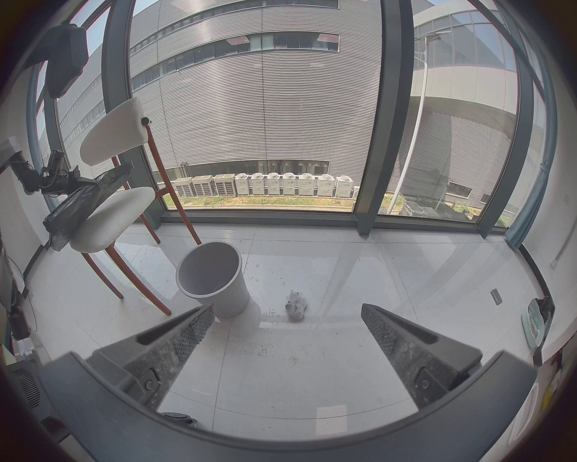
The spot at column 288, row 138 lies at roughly 73.0 cm from the camera.
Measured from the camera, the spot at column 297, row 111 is 63.8 cm away.
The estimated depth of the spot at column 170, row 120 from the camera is 63.3 cm.
